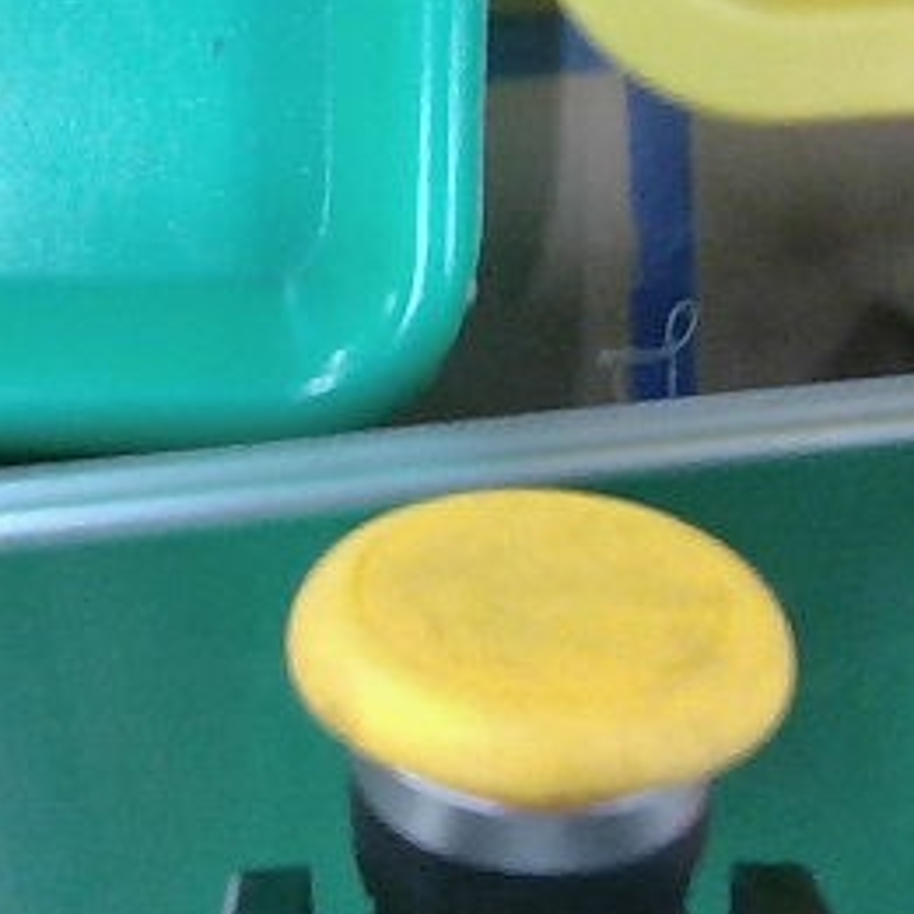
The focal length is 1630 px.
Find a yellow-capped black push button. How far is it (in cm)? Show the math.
Pixel: (537, 649)
Endpoints: (292, 649), (793, 649)
Apparent size = 793 − 292 = 501 px
Physical size ≈ 3.7 cm
Distance = focal length × physical size / apparent size = 1630 × 3.7 / 501 = 12.0 cm
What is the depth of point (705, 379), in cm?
26.2
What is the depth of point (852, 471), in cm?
19.0
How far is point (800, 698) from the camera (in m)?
0.19
